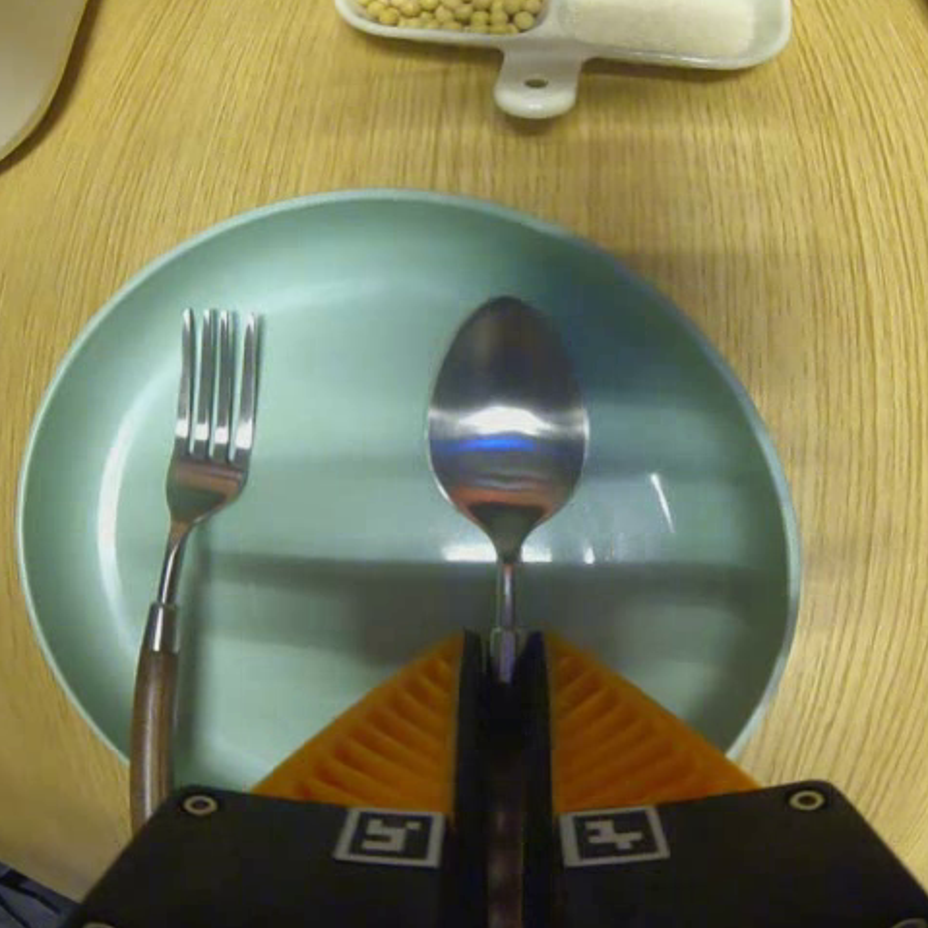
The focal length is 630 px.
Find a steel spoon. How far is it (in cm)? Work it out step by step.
Position in the image: (508, 425)
Opposite edges: (448, 497), (582, 464)
Size in the image = sqrt((582 - 448)^2 + (497 - 464)^2) = 138 px
True size: about 3.3 cm
Distance from the camera = focal length * true size / size in the image = 630 * 3.3 / 138 = 15.1 cm
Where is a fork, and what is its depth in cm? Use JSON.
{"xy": [200, 479], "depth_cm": 15.8}
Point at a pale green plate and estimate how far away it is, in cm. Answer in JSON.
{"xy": [336, 305], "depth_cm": 16.3}
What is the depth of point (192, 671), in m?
0.155
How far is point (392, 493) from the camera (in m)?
0.159
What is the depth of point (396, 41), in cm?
18.8
